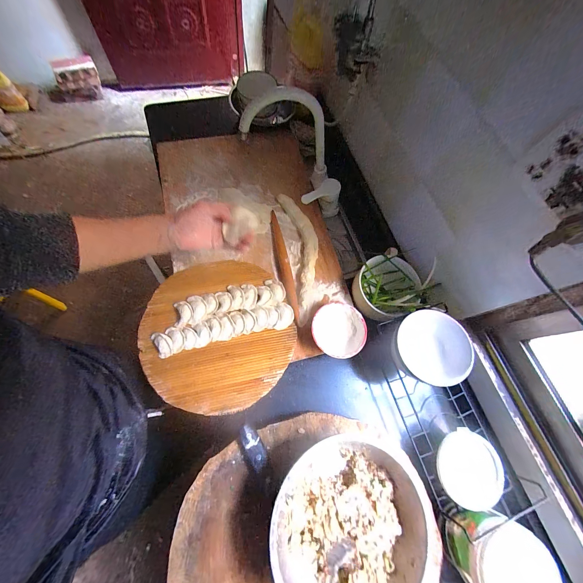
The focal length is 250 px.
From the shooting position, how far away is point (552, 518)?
42.6 centimetres

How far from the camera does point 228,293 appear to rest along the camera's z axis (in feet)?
1.821

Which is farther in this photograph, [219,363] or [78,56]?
[78,56]

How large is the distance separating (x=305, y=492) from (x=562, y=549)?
0.443m

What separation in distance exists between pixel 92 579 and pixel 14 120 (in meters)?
2.235

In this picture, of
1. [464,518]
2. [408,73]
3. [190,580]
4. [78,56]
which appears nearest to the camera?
[408,73]

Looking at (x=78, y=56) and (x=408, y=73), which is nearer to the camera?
(x=408, y=73)

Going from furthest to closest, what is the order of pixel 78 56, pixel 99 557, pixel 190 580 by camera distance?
pixel 78 56, pixel 99 557, pixel 190 580

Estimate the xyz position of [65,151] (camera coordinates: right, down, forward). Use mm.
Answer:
(-1332, -826, 1476)

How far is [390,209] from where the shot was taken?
65.3cm

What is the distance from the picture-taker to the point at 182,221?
0.387 meters

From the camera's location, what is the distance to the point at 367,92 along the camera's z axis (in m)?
0.423

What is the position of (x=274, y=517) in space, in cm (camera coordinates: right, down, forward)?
(-2.5, 33.7, 37.4)

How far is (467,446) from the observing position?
0.479 meters

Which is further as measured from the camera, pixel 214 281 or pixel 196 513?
pixel 214 281

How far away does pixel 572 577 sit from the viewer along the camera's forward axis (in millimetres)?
415

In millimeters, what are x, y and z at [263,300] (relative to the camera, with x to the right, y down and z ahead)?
(-61, 21, 552)

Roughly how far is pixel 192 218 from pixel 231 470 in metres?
0.427

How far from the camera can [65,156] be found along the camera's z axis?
1.488 m

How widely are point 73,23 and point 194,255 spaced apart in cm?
218.3

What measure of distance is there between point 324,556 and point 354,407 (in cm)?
25.7

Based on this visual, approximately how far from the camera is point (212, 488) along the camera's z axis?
1.380 feet

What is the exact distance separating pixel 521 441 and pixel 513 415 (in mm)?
45
